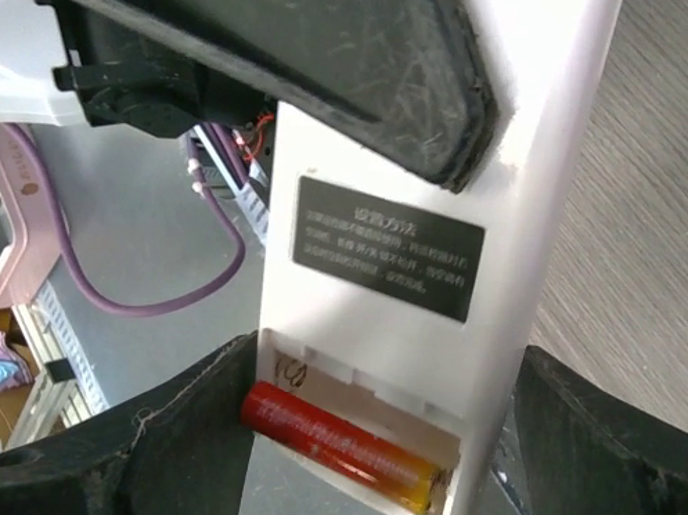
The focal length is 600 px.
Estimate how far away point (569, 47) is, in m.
0.082
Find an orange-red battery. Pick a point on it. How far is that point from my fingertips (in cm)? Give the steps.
Where the fingertips would meet: at (386, 351), depth ≈ 14.9 cm
Orange-red battery: at (280, 416), depth ≈ 12.2 cm
Ahead = object depth − fingertip depth = 12.2 − 14.9 = -2.7 cm
Right of the fingertips ≈ -2.1 cm
Down from the fingertips ≈ 1.0 cm
Distance = √(ahead² + right² + down²) = √((-2.7)² + (-2.1)² + 1.0²) = 3.6 cm
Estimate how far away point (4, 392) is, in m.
2.415
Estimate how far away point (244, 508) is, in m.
0.547
